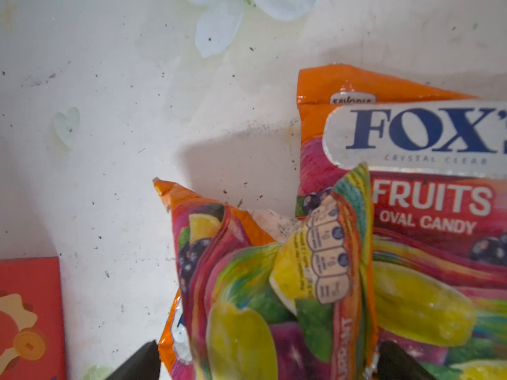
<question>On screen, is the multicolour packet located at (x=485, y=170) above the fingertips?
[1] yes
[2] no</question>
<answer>1</answer>
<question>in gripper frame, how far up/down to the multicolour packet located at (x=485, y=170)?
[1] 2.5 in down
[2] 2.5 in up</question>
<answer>2</answer>
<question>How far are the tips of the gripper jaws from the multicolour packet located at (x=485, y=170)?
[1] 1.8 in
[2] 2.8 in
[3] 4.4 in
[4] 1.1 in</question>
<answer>3</answer>
